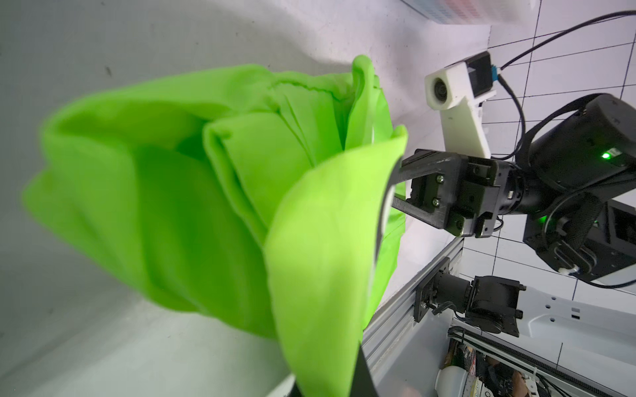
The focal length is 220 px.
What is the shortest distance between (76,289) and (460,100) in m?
0.244

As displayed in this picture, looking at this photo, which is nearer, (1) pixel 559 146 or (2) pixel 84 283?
(2) pixel 84 283

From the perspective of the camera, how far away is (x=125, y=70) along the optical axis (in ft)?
0.269

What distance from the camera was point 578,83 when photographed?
1.668 feet

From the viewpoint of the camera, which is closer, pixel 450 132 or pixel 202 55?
pixel 202 55

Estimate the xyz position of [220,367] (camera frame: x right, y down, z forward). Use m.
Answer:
(-0.066, 0.099, 0.140)

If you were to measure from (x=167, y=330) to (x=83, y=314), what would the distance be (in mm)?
35

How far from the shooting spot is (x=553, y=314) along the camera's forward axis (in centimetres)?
33.2

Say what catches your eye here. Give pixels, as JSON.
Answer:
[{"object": "raincoat", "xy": [213, 192]}]

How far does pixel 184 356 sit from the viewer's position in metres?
0.120

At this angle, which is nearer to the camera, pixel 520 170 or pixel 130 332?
pixel 130 332

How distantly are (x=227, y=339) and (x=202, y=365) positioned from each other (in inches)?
0.66

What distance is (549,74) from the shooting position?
537 mm

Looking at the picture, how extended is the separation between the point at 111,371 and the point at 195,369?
0.134ft

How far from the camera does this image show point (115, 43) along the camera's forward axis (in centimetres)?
8.0

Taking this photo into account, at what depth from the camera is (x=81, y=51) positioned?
7.5cm

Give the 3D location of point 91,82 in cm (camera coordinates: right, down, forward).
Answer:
(-8.0, -3.7, 7.6)

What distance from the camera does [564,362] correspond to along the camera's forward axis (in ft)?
1.823
